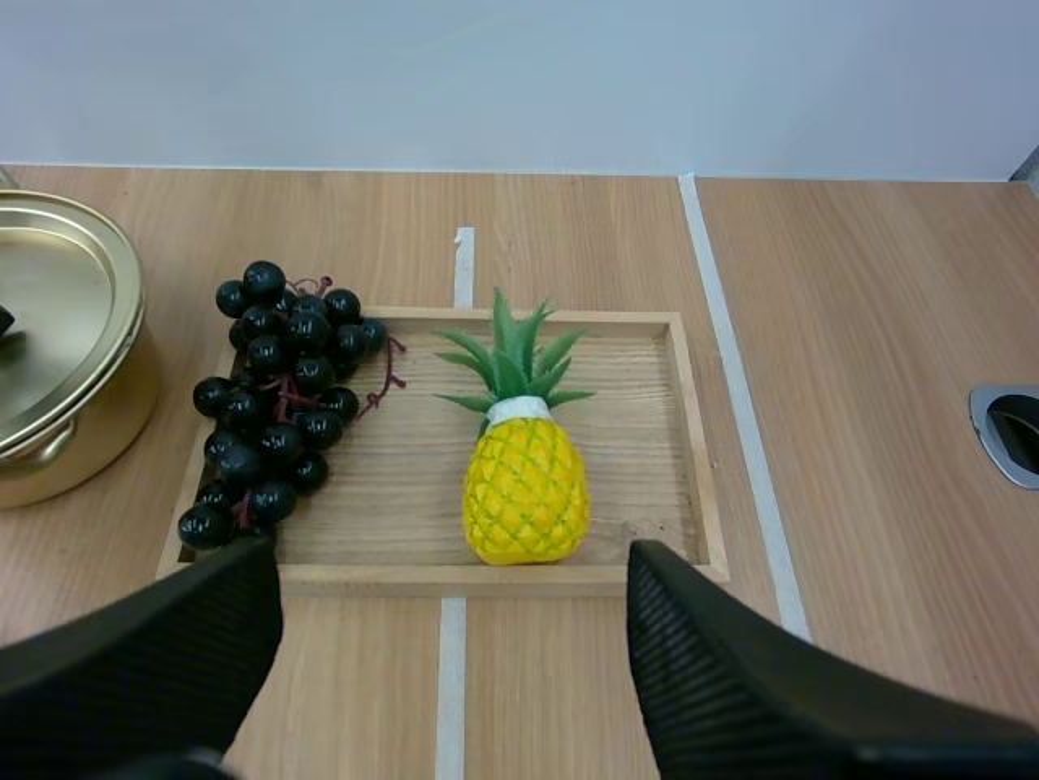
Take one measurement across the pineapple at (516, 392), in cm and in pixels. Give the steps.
Real size ≈ 13.2 cm
Edge pixels: (500, 292), (545, 561)
Apparent size = √((545 − 500)² + (561 − 292)²) = 273 px
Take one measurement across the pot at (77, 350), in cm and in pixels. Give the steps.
Real size ≈ 14.7 cm
Edge pixels: (79, 203), (79, 483)
Apparent size = 483 − 203 = 280 px
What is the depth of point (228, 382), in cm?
31.8
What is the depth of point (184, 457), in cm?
34.0
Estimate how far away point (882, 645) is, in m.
0.30
